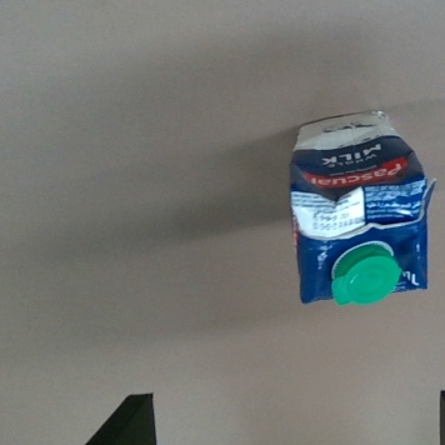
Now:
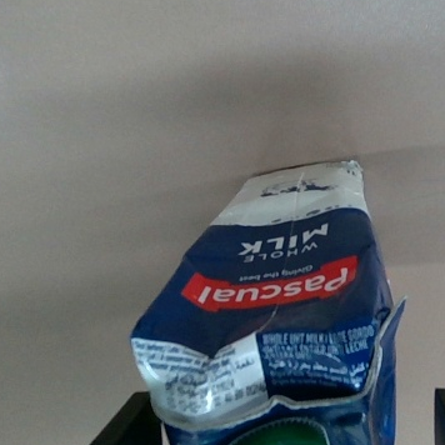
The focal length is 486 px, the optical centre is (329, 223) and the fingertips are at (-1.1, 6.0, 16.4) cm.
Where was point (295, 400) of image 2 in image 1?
[381, 224]
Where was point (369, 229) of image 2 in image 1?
[407, 145]
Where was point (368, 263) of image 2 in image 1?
[412, 159]
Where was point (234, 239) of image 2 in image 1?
[316, 157]
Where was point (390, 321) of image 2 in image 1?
[428, 191]
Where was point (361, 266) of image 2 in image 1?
[409, 161]
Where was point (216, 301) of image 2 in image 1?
[321, 184]
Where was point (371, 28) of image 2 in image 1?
[395, 9]
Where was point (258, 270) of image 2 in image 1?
[340, 170]
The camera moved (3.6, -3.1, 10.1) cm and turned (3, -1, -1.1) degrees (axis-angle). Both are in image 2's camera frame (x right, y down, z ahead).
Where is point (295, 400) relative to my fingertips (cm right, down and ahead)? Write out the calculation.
Same point in image 1: (381, 224)
Lens distortion: small
With the camera's turn undone = (381, 224) rotated by (-3, 1, 1.1) degrees = (389, 251)
Parallax in y = 251 - 400 = -149 px
Pixels from centre = 251 - 223 = 28 px
Depth = (focal length × move down - pixels from centre × move ahead) / parallax = (486 × (-3.1) - 28 × 10.1) / (-149) = (-1506.6 - 282.8) / (-149) = -1789.4 / (-149) = 12.0 cm
Right of the camera = (x - centre x) × depth / focal length = (295 - 329) × 12.0 / 486 = -0.8 cm
Down from the camera = (y - centre y) × depth / focal length = (400 - 223) × 12.0 / 486 = 4.4 cm
Offset = (right, down, depth) - fingertips = (-0.8, 4.4, 12.0) - (-1.1, 6.0, 16.4) = (0.3, -1.6, -4.4) cm
Would the fingertips close on that exact spot? no
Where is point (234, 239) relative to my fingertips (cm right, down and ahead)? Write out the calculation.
Same point in image 1: (316, 157)
Lens distortion: small
With the camera's turn undone = (316, 157) rotated by (-3, 1, 1.1) degrees = (326, 183)
Parallax in x = 326 - 234 = 92 px
Pixels from centre = 326 - 329 = -3 px
Depth = (focal length × move right - pixels from centre × move ahead) / parallax = (486 × 3.6 - (-3) × 10.1) / 92 = (1749.6 - (-30.3)) / 92 = 1779.9 / 92 = 19.3 cm
Right of the camera = (x - centre x) × depth / focal length = (234 - 329) × 19.3 / 486 = -3.8 cm
Down from the camera = (y - centre y) × depth / focal length = (239 - 223) × 19.3 / 486 = 0.6 cm
Offset = (right, down, depth) - fingertips = (-3.8, 0.6, 19.3) - (-1.1, 6.0, 16.4) = (-2.7, -5.4, 2.9) cm
Would the fingertips close on that exact spot? no
